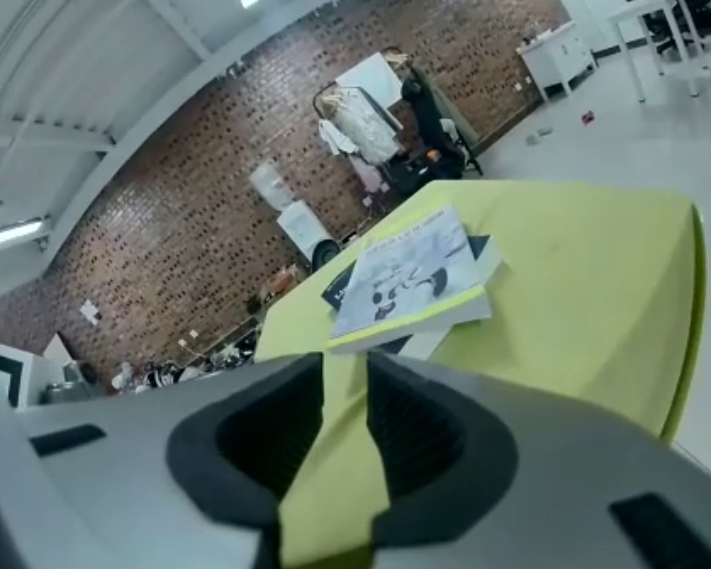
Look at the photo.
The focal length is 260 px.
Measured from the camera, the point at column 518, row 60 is 85.6 in away.
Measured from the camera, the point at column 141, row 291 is 100.2 in away.
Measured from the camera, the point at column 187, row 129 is 79.0 in away.
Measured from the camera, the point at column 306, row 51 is 75.3 in away.
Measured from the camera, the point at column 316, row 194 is 98.7 in away.
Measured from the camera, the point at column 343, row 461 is 9.4 in away.
